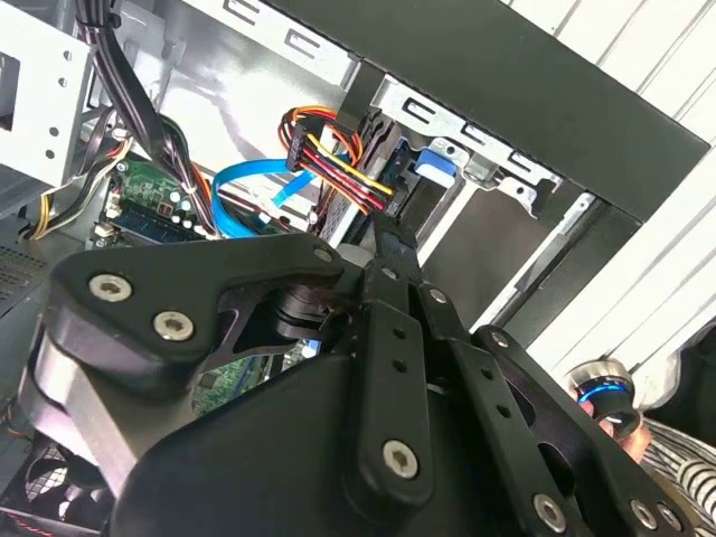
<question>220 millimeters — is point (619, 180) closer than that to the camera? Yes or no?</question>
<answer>yes</answer>
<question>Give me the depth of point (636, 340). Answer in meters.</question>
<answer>0.437 meters</answer>
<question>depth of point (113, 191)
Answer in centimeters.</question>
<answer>33.6 centimeters</answer>
